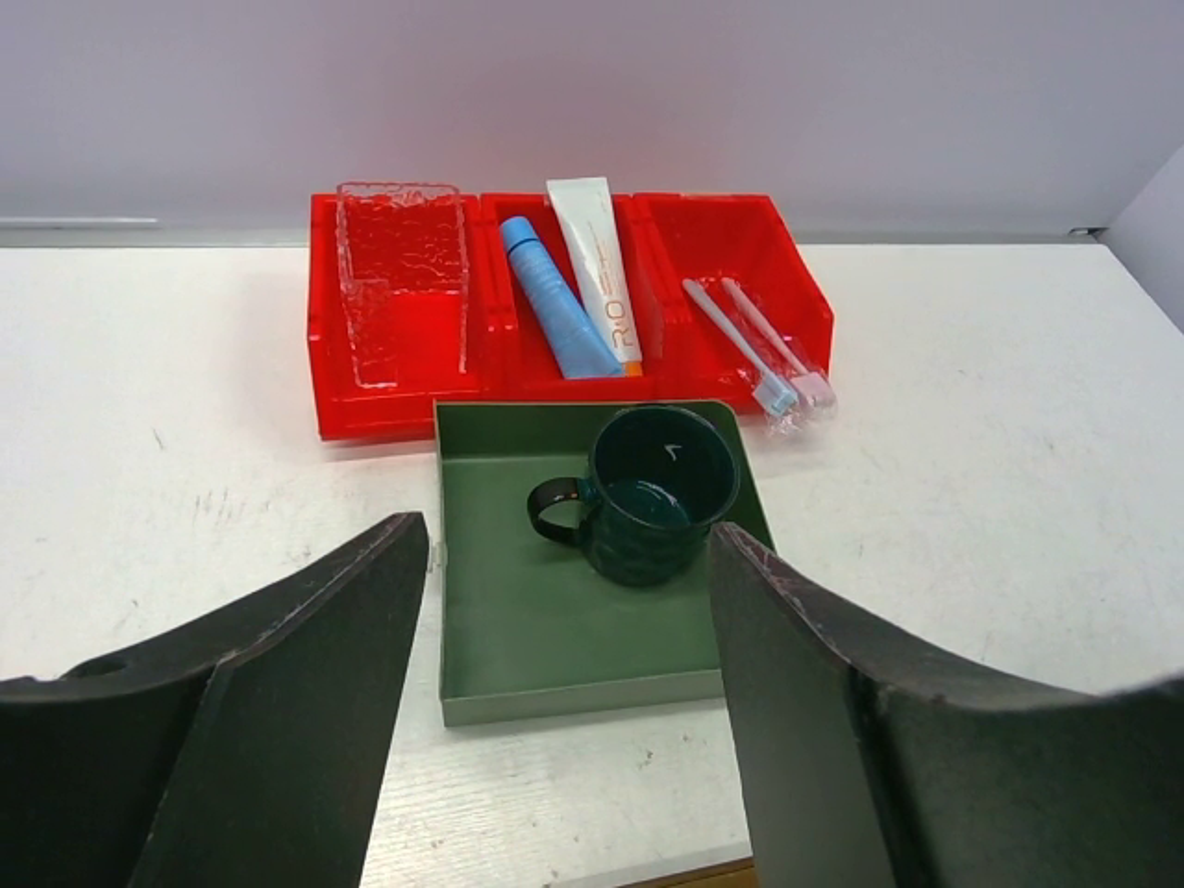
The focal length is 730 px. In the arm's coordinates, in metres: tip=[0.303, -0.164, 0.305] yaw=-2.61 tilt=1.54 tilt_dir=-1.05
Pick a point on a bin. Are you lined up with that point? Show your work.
Bin: pixel (370, 404)
Spot straight below the gripper: (487, 818)
Error right in the picture: about -0.099 m
Error up in the picture: about 0.229 m
Picture right, in the arm's axes = (cos(yaw), sin(yaw)) = (cos(-2.61), sin(-2.61)) = (-0.862, -0.507)
Picture up, in the arm's axes = (-sin(yaw), cos(yaw)) = (0.507, -0.862)
Move = error right * picture right + error up * picture up = -0.099 * (-0.862, -0.507) + 0.229 * (0.507, -0.862) = (0.201, -0.147) m
New position = tip + move = (0.303, -0.164) + (0.201, -0.147) = (0.504, -0.311) m
Distance to move = sqrt(0.201^2 + (-0.147)^2) = 0.249 m
Lined up (within 0.02 m)? 0.249 >= 0.02, so no
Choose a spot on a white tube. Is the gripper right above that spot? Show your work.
White tube: pixel (596, 269)
Spot straight below the gripper: (487, 818)
Error right in the picture: about 0.043 m
Error up in the picture: about 0.357 m
Picture right, in the arm's axes = (cos(yaw), sin(yaw)) = (cos(-2.61), sin(-2.61)) = (-0.862, -0.507)
Picture up, in the arm's axes = (-sin(yaw), cos(yaw)) = (0.507, -0.862)
Move = error right * picture right + error up * picture up = 0.043 * (-0.862, -0.507) + 0.357 * (0.507, -0.862) = (0.144, -0.330) m
New position = tip + move = (0.303, -0.164) + (0.144, -0.330) = (0.447, -0.494) m
Distance to move = sqrt(0.144^2 + (-0.330)^2) = 0.360 m
Lined up (within 0.02 m)? 0.360 >= 0.02, so no
